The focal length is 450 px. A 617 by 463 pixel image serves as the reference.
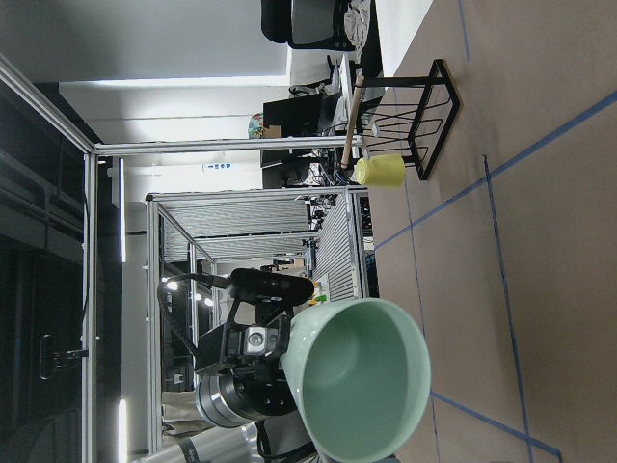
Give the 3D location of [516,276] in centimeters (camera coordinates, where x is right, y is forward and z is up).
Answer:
(30.6, 65.9, -6.9)

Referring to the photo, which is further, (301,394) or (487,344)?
(487,344)

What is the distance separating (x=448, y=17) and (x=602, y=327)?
604mm

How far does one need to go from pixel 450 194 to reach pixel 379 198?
1.791 feet

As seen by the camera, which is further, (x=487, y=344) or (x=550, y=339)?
(x=487, y=344)

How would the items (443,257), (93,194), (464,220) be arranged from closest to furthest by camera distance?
(464,220)
(443,257)
(93,194)

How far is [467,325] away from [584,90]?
47.9 cm

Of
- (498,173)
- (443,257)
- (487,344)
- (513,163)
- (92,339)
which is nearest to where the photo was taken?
(513,163)

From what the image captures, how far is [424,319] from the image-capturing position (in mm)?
1067

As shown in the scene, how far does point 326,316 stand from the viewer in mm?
263

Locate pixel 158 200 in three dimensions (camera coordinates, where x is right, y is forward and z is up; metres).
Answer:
(-0.723, 2.133, 0.143)

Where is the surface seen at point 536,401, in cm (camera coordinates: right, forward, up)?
(32.0, 62.8, -24.2)

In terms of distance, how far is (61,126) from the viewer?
1242mm

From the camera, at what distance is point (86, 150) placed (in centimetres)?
140.1

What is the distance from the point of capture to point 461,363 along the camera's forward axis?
877mm

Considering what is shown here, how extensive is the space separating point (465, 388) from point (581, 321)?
1.289 ft

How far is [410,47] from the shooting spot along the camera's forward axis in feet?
3.42

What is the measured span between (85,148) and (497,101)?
3.970ft

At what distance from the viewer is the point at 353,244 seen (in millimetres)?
2196

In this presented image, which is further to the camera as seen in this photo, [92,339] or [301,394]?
[92,339]

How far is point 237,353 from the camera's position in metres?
0.34

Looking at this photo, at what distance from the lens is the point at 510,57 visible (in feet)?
2.08

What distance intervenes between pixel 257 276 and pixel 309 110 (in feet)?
6.77
